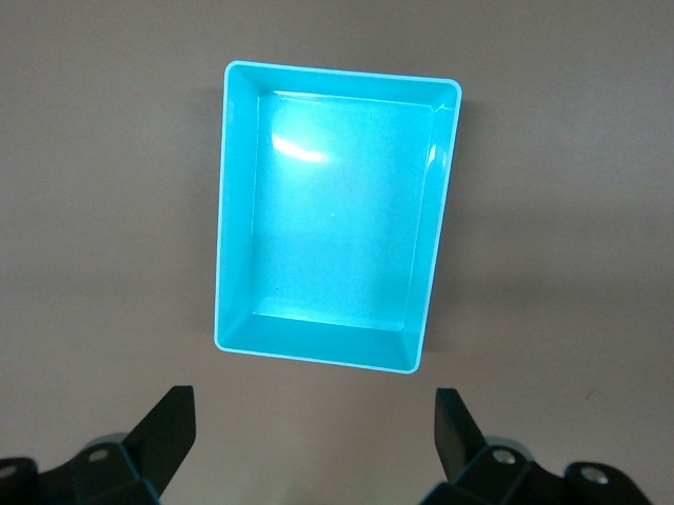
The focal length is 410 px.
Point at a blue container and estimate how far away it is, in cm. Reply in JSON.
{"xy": [338, 157], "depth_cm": 52.1}
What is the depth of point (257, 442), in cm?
61.8
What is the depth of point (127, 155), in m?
0.54
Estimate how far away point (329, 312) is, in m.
0.57
